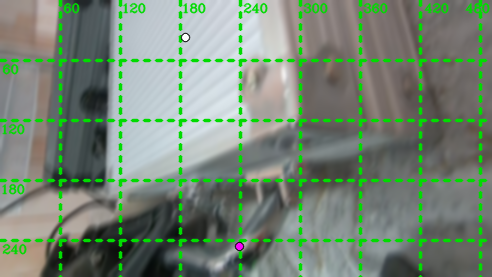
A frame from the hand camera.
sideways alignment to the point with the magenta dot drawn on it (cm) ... left: 0.2
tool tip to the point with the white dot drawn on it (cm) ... 8.4
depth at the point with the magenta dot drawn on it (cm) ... 11.4
